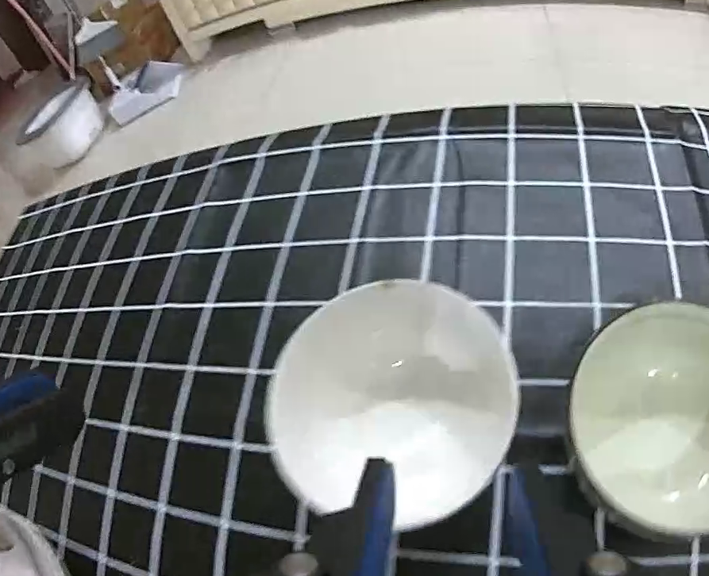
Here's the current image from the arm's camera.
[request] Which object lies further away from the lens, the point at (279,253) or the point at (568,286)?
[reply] The point at (279,253)
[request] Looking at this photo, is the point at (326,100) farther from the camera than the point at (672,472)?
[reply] Yes
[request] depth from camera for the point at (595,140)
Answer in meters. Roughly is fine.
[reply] 0.31 meters
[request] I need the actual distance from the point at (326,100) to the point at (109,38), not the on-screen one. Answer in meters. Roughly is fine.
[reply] 0.91 meters
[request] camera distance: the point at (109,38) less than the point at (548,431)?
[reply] No
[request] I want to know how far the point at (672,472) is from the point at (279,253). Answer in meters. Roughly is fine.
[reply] 0.28 meters
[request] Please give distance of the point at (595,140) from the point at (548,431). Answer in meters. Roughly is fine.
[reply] 0.22 meters
